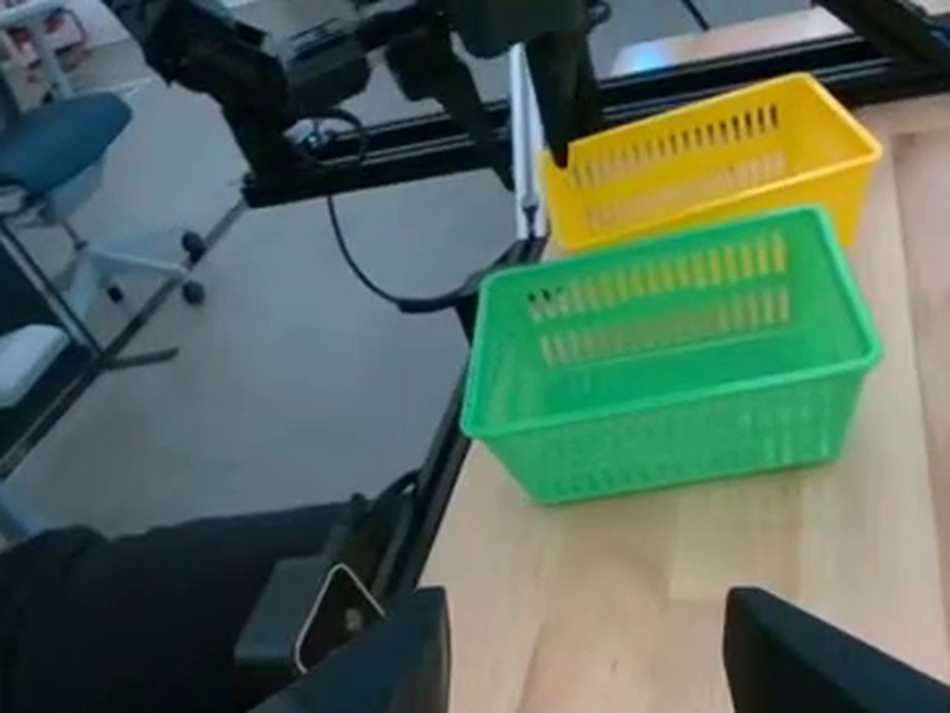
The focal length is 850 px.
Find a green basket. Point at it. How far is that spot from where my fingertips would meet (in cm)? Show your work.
Where the fingertips would meet: at (600, 618), depth ≈ 10.9 cm
Green basket: at (678, 349), depth ≈ 39.8 cm
Forward = object depth - fingertip depth = 39.8 - 10.9 = 28.9 cm
Right of the fingertips ≈ 6.5 cm
Down from the fingertips ≈ -7.7 cm
Distance = sqrt(forward^2 + right^2 + down^2) = sqrt(28.9^2 + 6.5^2 + (-7.7)^2) = 30.6 cm
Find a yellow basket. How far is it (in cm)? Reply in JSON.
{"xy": [766, 147], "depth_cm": 47.1}
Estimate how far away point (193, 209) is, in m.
3.09
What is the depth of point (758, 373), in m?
0.38
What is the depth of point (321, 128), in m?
0.69
